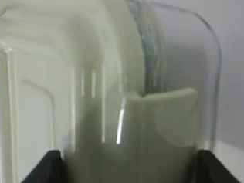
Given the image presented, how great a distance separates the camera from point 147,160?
9.4 centimetres

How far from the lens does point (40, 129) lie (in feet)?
0.416

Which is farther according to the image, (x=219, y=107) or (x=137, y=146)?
(x=219, y=107)

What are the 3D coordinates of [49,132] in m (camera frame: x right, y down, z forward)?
(-0.023, 0.013, 0.120)

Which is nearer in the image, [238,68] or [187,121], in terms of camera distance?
[187,121]

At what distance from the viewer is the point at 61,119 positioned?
0.356 ft

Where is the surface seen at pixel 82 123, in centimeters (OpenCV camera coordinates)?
(-1.0, 0.8, 9.9)

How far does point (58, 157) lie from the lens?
0.371 feet

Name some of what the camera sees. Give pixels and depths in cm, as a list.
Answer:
- pale sage-green snap-on lid (92, 96): 9.7 cm

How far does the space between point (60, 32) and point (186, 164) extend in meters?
0.050

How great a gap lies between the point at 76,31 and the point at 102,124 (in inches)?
1.00

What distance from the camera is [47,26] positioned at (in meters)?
0.110

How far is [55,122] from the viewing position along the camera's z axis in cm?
11.4

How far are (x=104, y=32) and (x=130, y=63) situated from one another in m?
0.011

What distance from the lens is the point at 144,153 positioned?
0.093 m

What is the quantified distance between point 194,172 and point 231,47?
54 mm

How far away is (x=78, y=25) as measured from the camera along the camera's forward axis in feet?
0.332

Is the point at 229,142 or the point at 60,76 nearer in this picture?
the point at 60,76
